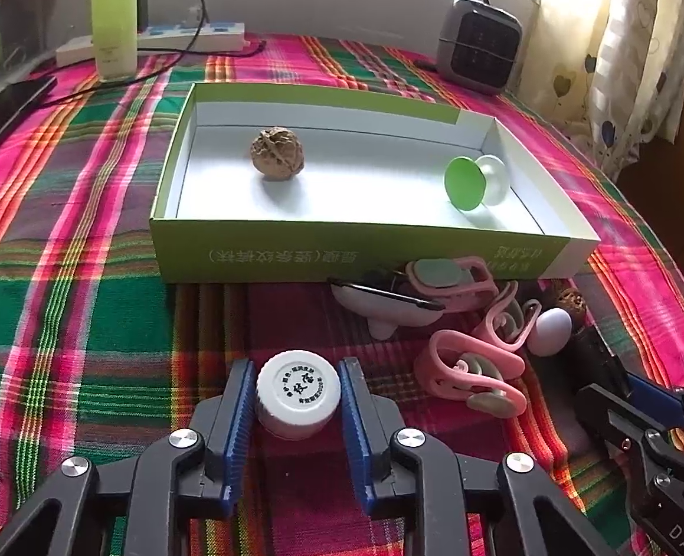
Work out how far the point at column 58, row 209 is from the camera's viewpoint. 15.4 centimetres.
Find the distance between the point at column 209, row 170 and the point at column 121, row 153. 7.1 centimetres.
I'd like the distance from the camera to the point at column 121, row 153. 19.7 centimetres.
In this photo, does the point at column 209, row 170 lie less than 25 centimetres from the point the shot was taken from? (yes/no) Yes.
